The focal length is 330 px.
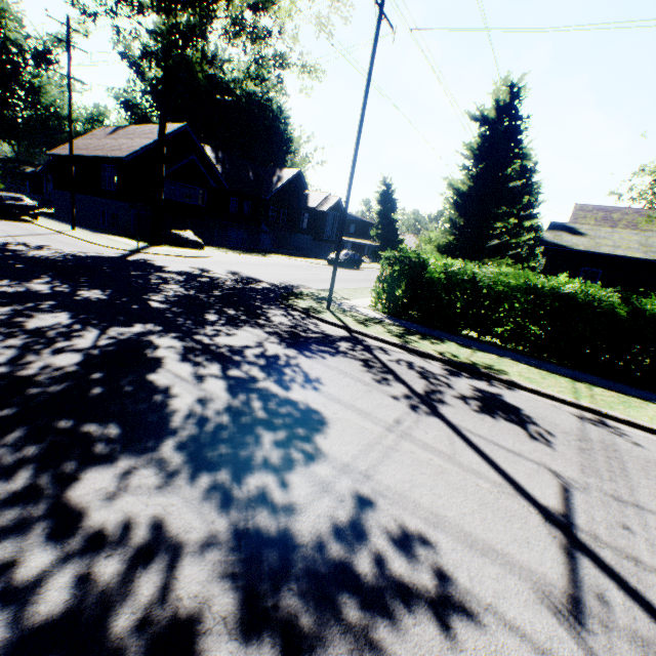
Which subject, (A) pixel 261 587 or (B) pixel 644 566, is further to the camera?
(B) pixel 644 566

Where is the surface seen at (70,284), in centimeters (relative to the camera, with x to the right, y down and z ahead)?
(-723, -122, 920)

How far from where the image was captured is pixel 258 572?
2.42 m

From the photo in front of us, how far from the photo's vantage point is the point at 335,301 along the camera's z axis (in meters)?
13.3

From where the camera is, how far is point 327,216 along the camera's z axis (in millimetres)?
41719

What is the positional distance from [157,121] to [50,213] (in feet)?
93.0

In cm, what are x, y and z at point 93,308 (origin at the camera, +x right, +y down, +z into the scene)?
(-542, -46, 759)

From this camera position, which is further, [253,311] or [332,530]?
[253,311]

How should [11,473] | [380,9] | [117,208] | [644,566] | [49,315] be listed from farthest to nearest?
[117,208]
[380,9]
[49,315]
[644,566]
[11,473]

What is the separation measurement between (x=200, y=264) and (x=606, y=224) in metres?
43.3

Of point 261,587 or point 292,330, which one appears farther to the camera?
point 292,330

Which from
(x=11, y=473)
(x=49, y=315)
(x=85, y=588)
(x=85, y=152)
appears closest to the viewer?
(x=85, y=588)

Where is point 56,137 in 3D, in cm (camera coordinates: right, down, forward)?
(-6308, -4424, 7631)

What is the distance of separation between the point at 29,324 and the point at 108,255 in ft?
34.3

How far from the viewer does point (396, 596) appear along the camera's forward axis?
2.43 metres

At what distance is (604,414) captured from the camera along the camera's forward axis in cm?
662

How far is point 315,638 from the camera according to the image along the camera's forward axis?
2088mm

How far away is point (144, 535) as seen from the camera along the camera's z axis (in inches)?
100

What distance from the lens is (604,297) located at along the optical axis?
359 inches

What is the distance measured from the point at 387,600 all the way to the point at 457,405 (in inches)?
160

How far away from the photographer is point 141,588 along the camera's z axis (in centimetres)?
219

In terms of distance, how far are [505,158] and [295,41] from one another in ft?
51.4

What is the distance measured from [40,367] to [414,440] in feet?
17.8
